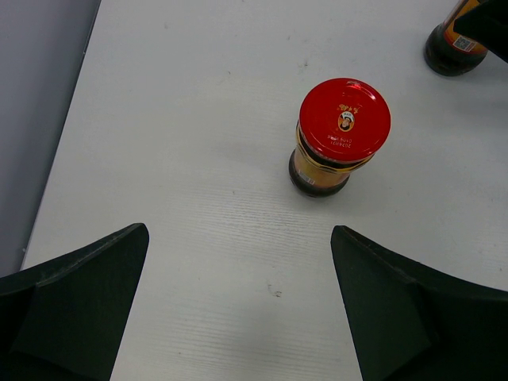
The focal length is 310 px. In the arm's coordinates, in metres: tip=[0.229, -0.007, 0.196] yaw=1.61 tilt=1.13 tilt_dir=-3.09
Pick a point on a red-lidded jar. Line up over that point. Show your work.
Red-lidded jar: pixel (341, 123)
Spot straight below the gripper: (253, 254)
Gap right in the picture: about 0.067 m
Gap up in the picture: about 0.082 m
Picture right, in the arm's axes = (cos(yaw), sin(yaw)) = (cos(1.61), sin(1.61)) = (-0.039, 0.999)
Picture up, in the arm's axes = (-sin(yaw), cos(yaw)) = (-0.999, -0.039)
Move = gap right * picture right + gap up * picture up = 0.067 * (-0.039, 0.999) + 0.082 * (-0.999, -0.039) = (-0.085, 0.064) m
Target = tip + move = (0.229, -0.007) + (-0.085, 0.064) = (0.144, 0.057) m
Distance to move = sqrt((-0.085)^2 + 0.064^2) = 0.106 m
Lined up to begin with (within 0.02 m)? 0.106 >= 0.02, so no
